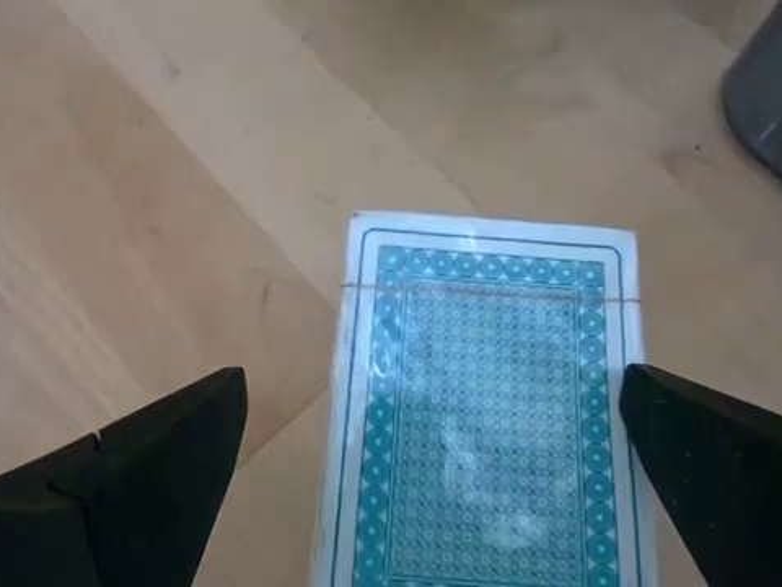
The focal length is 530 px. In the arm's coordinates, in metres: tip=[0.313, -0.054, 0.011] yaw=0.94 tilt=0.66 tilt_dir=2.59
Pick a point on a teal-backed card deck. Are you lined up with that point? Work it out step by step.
Teal-backed card deck: pixel (486, 406)
Going straight down, the gripper lands at: (431, 393)
Offset right in the picture: about 0.012 m
Offset up in the picture: about -0.003 m
Picture right, in the arm's axes = (cos(yaw), sin(yaw)) = (cos(0.94), sin(0.94)) = (0.590, 0.808)
Picture up, in the arm's axes = (-sin(yaw), cos(yaw)) = (-0.808, 0.590)
Move = offset right * picture right + offset up * picture up = 0.012 * (0.590, 0.808) + (-0.003) * (-0.808, 0.590) = (0.010, 0.008) m
Goal = tip + move = (0.313, -0.054) + (0.010, 0.008) = (0.323, -0.046) m
Distance to move = sqrt(0.010^2 + 0.008^2) = 0.013 m
Lined up (within 0.02 m)? 0.013 < 0.02, so yes
